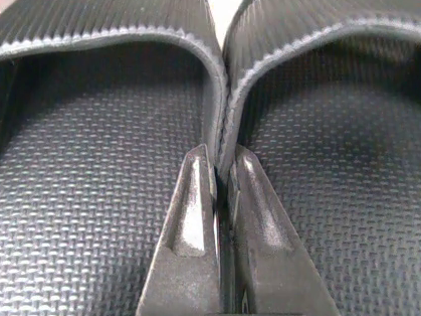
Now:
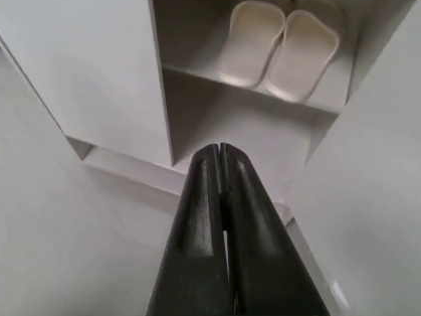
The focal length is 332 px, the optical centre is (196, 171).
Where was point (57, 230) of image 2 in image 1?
out of view
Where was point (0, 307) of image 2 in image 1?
out of view
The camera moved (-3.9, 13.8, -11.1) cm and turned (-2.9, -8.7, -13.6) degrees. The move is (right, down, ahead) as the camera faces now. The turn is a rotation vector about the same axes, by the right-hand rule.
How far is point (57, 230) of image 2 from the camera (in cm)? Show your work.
In image 1: out of view, so can't triangulate
Depth ≈ 86.9 cm
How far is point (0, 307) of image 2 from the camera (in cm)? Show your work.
In image 1: out of view, so can't triangulate
Depth ≈ 80.6 cm
